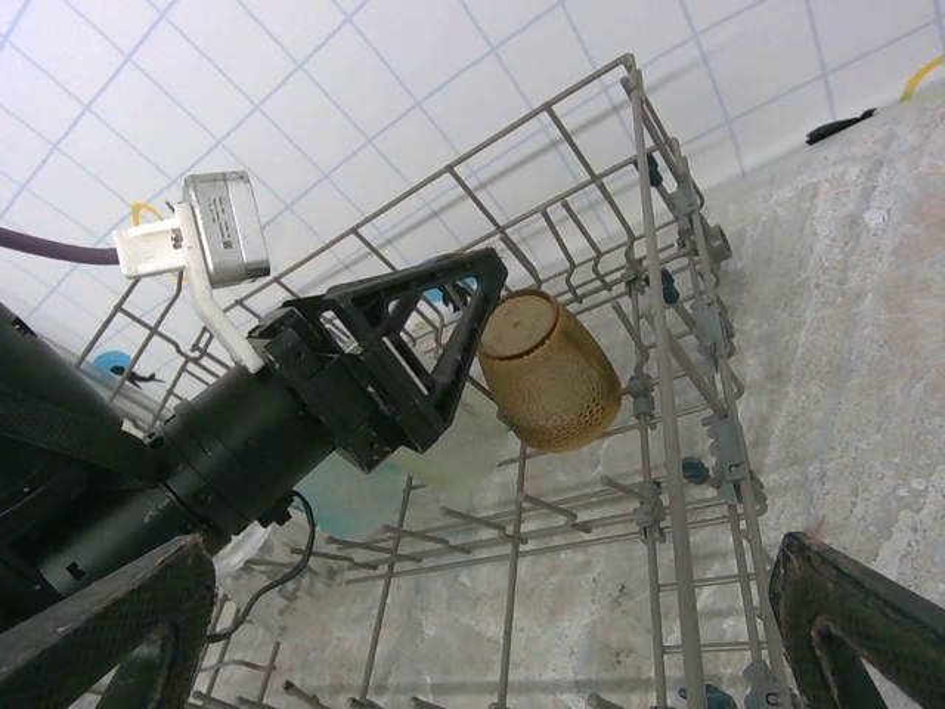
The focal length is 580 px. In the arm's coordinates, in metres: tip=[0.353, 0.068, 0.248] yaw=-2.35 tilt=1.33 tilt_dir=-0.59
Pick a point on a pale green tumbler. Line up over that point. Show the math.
Pale green tumbler: pixel (451, 460)
Spot straight below the gripper: (683, 688)
Offset right in the picture ≈ -0.152 m
Offset up in the picture ≈ 0.185 m
Picture right, in the arm's axes = (cos(yaw), sin(yaw)) = (cos(-2.35), sin(-2.35)) = (-0.703, -0.711)
Picture up, in the arm's axes = (-sin(yaw), cos(yaw)) = (0.711, -0.703)
Move = offset right × picture right + offset up × picture up = -0.152 × (-0.703, -0.711) + 0.185 × (0.711, -0.703) = (0.238, -0.022) m
New position = tip + move = (0.353, 0.068) + (0.238, -0.022) = (0.591, 0.046) m
Distance to move = √(0.238² + (-0.022)²) = 0.239 m
Already lined up (within 0.02 m)? 0.239 ≥ 0.02, so no
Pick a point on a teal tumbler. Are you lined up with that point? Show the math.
Teal tumbler: pixel (341, 504)
Spot straight below the gripper: (683, 688)
Offset right in the picture ≈ -0.245 m
Offset up in the picture ≈ 0.181 m
Picture right, in the arm's axes = (cos(yaw), sin(yaw)) = (cos(-2.35), sin(-2.35)) = (-0.703, -0.711)
Picture up, in the arm's axes = (-sin(yaw), cos(yaw)) = (0.711, -0.703)
Move = offset right × picture right + offset up × picture up = -0.245 × (-0.703, -0.711) + 0.181 × (0.711, -0.703) = (0.301, 0.047) m
New position = tip + move = (0.353, 0.068) + (0.301, 0.047) = (0.654, 0.115) m
Distance to move = √(0.301² + 0.047²) = 0.305 m
Lined up (within 0.02 m)? 0.305 ≥ 0.02, so no
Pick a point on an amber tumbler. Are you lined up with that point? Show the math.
Amber tumbler: pixel (550, 374)
Spot straight below the gripper: (683, 688)
Offset right in the picture ≈ -0.051 m
Offset up in the picture ≈ 0.172 m
Picture right, in the arm's axes = (cos(yaw), sin(yaw)) = (cos(-2.35), sin(-2.35)) = (-0.703, -0.711)
Picture up, in the arm's axes = (-sin(yaw), cos(yaw)) = (0.711, -0.703)
Move = offset right × picture right + offset up × picture up = -0.051 × (-0.703, -0.711) + 0.172 × (0.711, -0.703) = (0.158, -0.085) m
New position = tip + move = (0.353, 0.068) + (0.158, -0.085) = (0.511, -0.017) m
Distance to move = √(0.158² + (-0.085)²) = 0.179 m
Lined up (within 0.02 m)? 0.179 ≥ 0.02, so no
